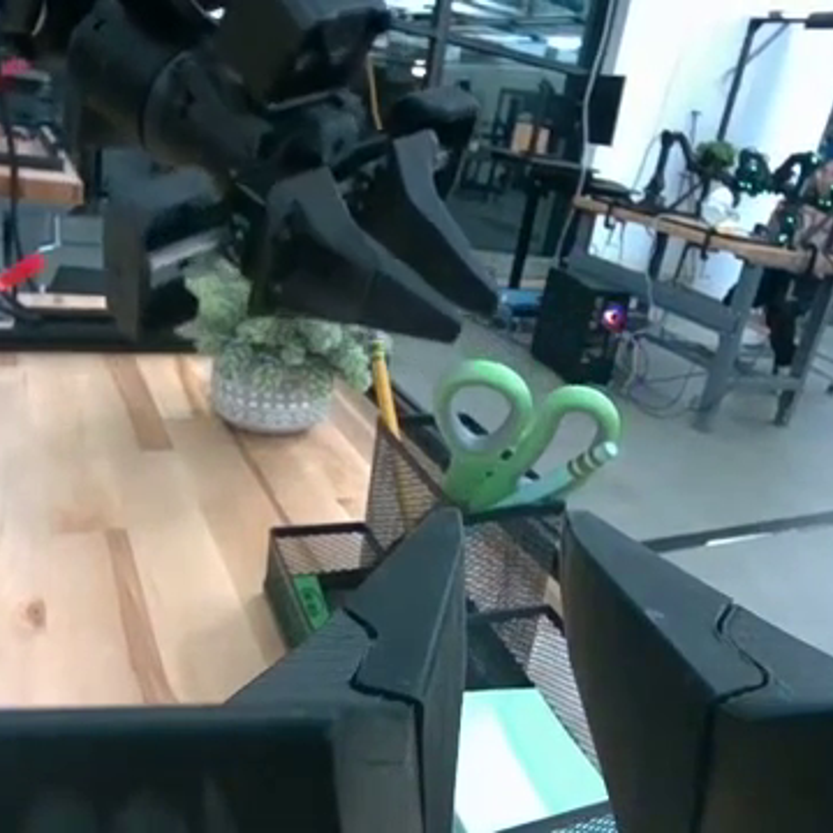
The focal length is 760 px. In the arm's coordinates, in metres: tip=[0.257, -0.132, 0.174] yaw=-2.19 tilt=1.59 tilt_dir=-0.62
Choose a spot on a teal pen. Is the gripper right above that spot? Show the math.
Teal pen: pixel (565, 477)
Going straight down, the gripper lands: below the image
Gap right in the image ≈ 0.049 m
Gap up in the image ≈ 0.195 m
Image right, in the arm's axes = (cos(yaw), sin(yaw)) = (cos(-2.19), sin(-2.19)) = (-0.580, -0.814)
Image up, in the arm's axes = (-sin(yaw), cos(yaw)) = (0.814, -0.580)
Move = gap right × image right + gap up × image up = 0.049 × (-0.580, -0.814) + 0.195 × (0.814, -0.580) = (0.130, -0.153) m
New position = tip + move = (0.257, -0.132) + (0.130, -0.153) = (0.387, -0.285) m
Distance to move = √(0.130² + (-0.153)²) = 0.201 m
Lined up (within 0.02 m)? 0.201 ≥ 0.02, so no
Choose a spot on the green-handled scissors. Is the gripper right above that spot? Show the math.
Green-handled scissors: pixel (494, 459)
Going straight down, the gripper lands: below the image
Gap right in the image ≈ 0.018 m
Gap up in the image ≈ 0.200 m
Image right, in the arm's axes = (cos(yaw), sin(yaw)) = (cos(-2.19), sin(-2.19)) = (-0.580, -0.814)
Image up, in the arm's axes = (-sin(yaw), cos(yaw)) = (0.814, -0.580)
Move = gap right × image right + gap up × image up = 0.018 × (-0.580, -0.814) + 0.200 × (0.814, -0.580) = (0.152, -0.131) m
New position = tip + move = (0.257, -0.132) + (0.152, -0.131) = (0.409, -0.263) m
Distance to move = √(0.152² + (-0.131)²) = 0.201 m
Lined up (within 0.02 m)? 0.201 ≥ 0.02, so no
